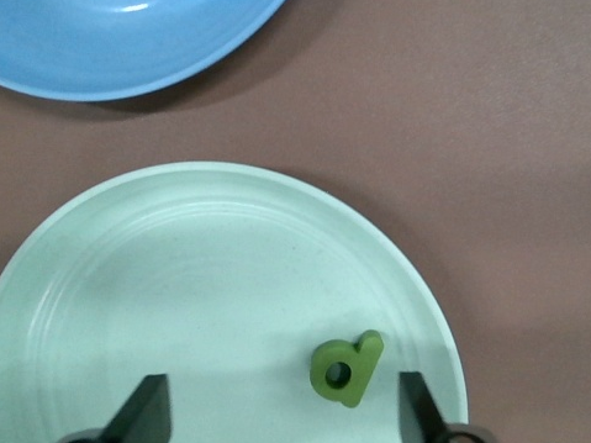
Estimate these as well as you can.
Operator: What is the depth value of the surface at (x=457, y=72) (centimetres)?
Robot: Estimated at 18.9 cm.
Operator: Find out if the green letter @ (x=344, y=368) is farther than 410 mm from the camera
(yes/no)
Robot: no
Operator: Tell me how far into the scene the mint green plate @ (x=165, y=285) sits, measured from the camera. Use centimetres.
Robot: Close to 21.1 cm.
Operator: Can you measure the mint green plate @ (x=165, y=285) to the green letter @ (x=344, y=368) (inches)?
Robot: About 3.3 in apart.
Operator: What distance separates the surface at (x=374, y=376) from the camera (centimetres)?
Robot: 20.0 cm from the camera.
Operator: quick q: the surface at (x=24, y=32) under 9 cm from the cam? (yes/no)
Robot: no
